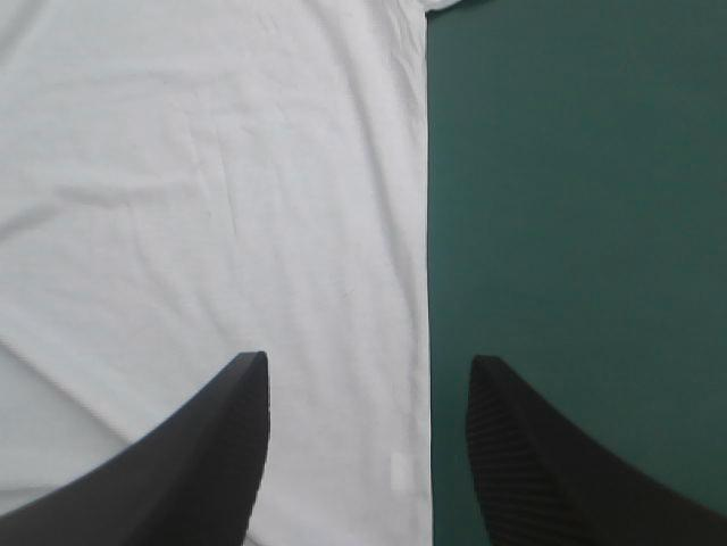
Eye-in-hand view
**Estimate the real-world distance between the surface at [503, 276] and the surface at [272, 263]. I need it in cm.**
About 15.1 centimeters.

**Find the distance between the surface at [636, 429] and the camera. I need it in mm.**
About 332 millimeters.

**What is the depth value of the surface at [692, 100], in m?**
About 0.372 meters.

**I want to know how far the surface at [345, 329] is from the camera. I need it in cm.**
About 35.7 centimeters.

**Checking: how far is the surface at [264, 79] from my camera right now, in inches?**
About 15.8 inches.

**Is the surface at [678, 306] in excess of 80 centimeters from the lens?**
No.

